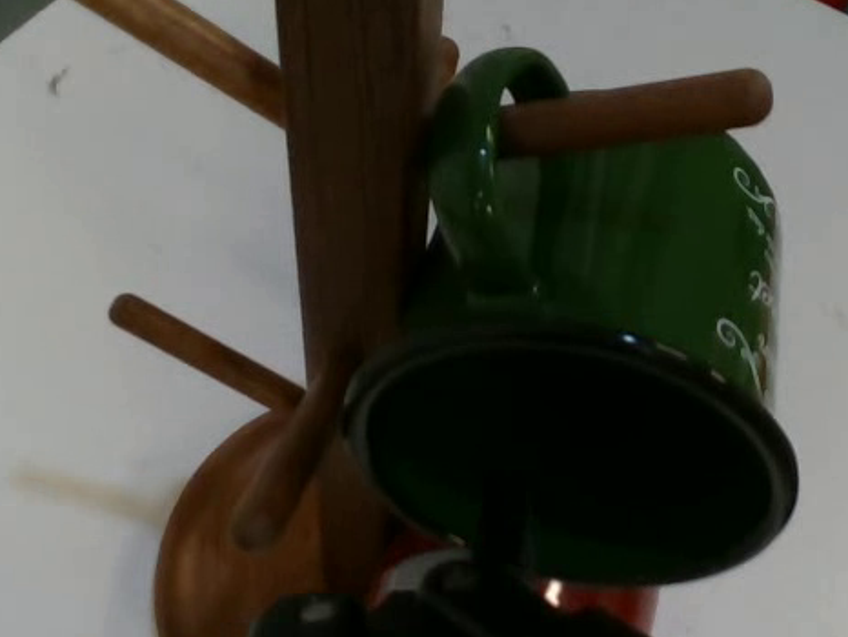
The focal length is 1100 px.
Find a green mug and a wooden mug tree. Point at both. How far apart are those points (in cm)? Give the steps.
Green mug: pixel (575, 383), depth ~ 25.4 cm
Wooden mug tree: pixel (275, 519), depth ~ 20.4 cm
Difference across the image ~ 5.9 cm
Depth difference = 25.4 - 20.4 = 5.0 cm
Distance = sqrt(difference across the image**2 + depth difference**2) = sqrt(5.9**2 + 5.0**2) = 7.7 cm
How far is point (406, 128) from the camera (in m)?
0.19
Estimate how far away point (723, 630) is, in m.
0.44
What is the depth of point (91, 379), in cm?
46.6
